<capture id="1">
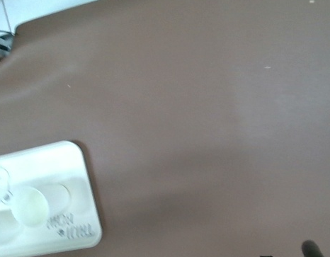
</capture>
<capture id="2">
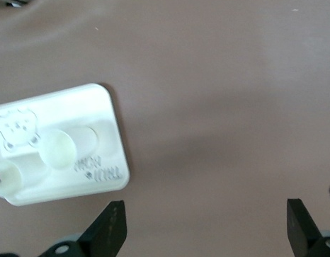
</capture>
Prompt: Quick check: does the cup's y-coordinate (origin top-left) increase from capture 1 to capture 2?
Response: no

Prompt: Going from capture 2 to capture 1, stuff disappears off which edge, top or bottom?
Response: bottom

